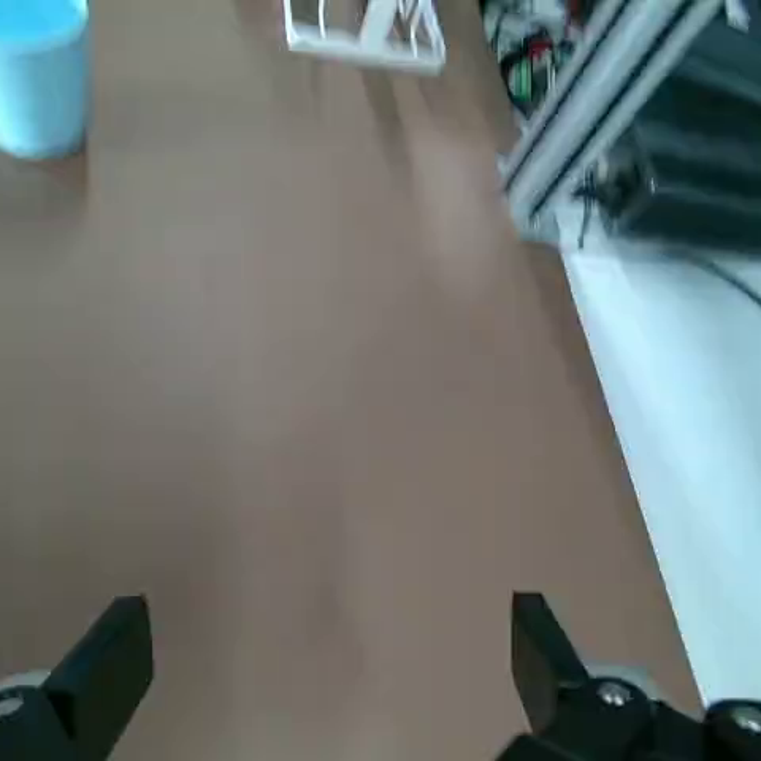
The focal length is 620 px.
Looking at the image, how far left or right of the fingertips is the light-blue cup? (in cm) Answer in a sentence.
Measured left/right from the fingertips, the light-blue cup sits 16.9 cm left.
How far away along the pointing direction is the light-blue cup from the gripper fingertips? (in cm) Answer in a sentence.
Projected onto the approach axis, the distance from the fingertips to the light-blue cup comes to 17.2 cm.
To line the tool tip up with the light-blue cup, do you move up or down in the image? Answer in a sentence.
In the wrist camera image, pointing straight at the light-blue cup requires the gripper to move up.
